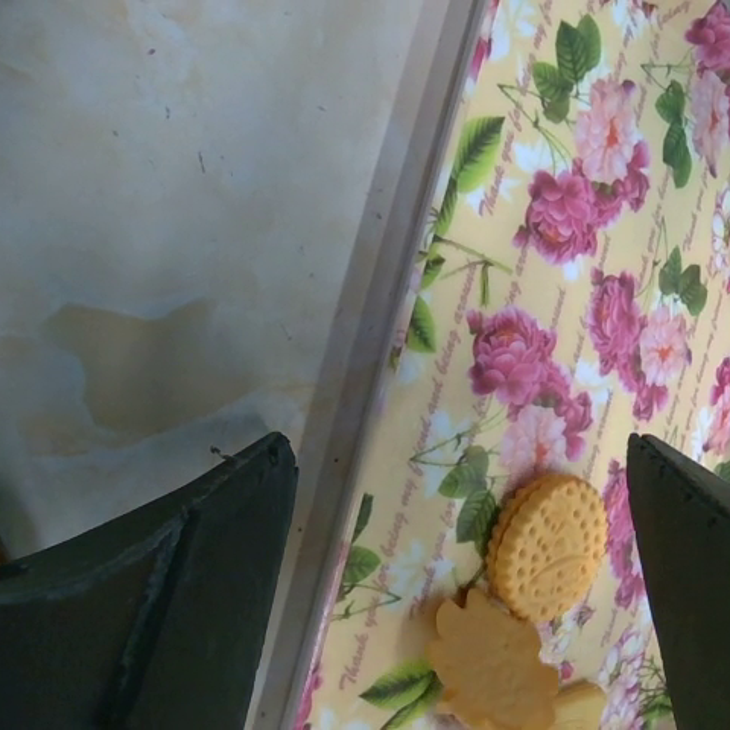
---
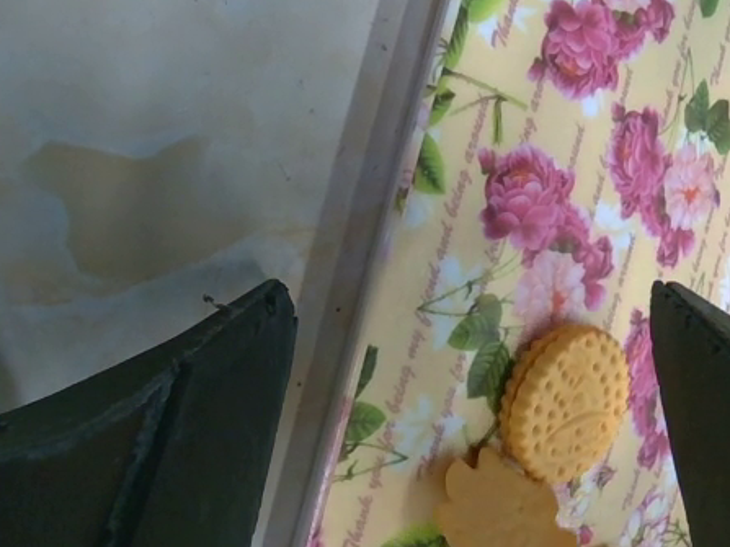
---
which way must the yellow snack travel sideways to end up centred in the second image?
Left
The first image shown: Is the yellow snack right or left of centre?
Right
